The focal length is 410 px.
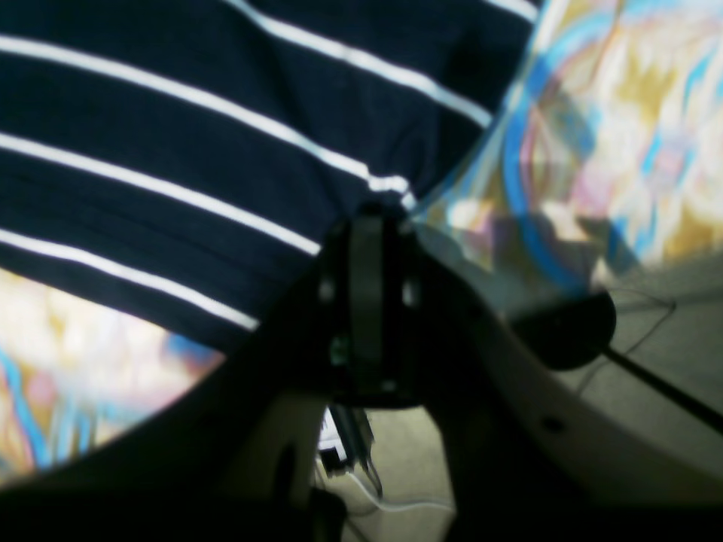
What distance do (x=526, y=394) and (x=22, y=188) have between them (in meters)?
0.134

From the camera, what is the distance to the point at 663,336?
816mm

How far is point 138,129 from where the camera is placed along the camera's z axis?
110 millimetres

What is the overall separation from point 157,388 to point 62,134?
0.253ft

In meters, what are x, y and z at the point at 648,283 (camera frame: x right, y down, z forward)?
(0.579, 0.025, 0.803)

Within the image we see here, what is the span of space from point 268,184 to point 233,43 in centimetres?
3.9

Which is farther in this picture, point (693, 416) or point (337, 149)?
point (693, 416)

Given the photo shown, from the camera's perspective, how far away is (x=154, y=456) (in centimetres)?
5.4

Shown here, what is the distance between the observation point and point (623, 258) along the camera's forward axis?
0.113m

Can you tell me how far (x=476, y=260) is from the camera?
0.117 m

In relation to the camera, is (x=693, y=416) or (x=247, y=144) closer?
(x=247, y=144)

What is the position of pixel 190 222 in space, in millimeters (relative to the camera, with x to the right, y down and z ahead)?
(-46, -13, 113)

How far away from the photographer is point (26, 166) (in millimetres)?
114

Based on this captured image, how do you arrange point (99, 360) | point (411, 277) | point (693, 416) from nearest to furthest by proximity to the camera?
point (411, 277) → point (99, 360) → point (693, 416)

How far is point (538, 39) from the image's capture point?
0.108 m

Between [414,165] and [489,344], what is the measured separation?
0.177ft

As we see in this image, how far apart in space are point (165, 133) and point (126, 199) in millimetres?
21

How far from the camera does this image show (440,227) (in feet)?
0.380

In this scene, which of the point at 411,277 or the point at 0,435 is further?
the point at 0,435

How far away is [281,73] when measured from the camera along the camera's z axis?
0.114 meters

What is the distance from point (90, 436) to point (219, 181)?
0.312 feet

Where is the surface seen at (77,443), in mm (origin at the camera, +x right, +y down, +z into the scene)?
(-92, 56, 137)

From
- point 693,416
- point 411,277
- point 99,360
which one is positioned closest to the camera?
point 411,277
